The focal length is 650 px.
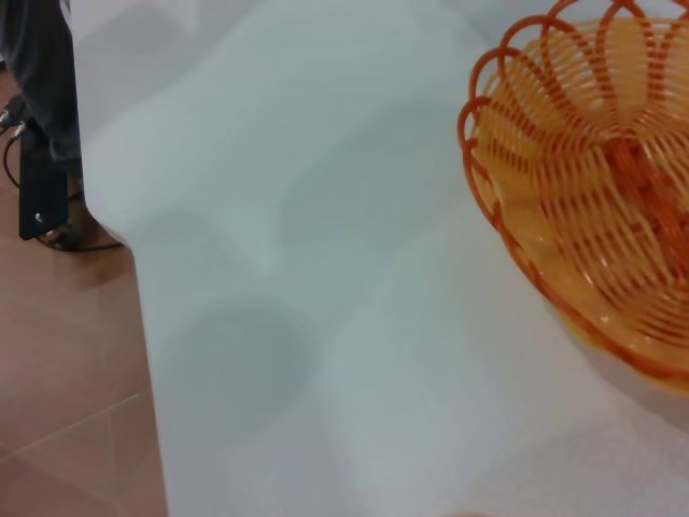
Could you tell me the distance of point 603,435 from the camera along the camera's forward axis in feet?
0.794

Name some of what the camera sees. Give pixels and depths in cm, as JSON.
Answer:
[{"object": "basket", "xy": [592, 171], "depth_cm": 28.0}, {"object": "dark stand", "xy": [44, 182], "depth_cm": 145.3}]

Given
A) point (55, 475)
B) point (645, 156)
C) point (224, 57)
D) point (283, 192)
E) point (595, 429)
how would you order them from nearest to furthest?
point (595, 429)
point (645, 156)
point (283, 192)
point (224, 57)
point (55, 475)

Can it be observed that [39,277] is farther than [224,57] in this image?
Yes

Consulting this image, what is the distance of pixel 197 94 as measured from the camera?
423 millimetres

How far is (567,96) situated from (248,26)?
0.245 meters

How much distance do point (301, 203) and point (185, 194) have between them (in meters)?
0.073

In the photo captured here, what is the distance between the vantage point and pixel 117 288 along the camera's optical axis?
1.359m

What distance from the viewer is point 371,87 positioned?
0.385 meters

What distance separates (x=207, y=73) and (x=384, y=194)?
0.570 ft

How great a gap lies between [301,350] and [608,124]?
17.0 centimetres

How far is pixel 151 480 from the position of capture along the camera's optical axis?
1.097 meters

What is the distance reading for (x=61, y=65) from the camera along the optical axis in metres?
1.287

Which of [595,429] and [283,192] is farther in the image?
[283,192]

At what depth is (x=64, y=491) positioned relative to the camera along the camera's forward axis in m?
1.135

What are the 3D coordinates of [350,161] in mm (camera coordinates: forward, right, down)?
(355, -1, -55)

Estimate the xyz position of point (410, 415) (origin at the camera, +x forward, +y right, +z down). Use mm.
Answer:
(264, 24, 62)

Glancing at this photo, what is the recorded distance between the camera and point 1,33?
1.213m
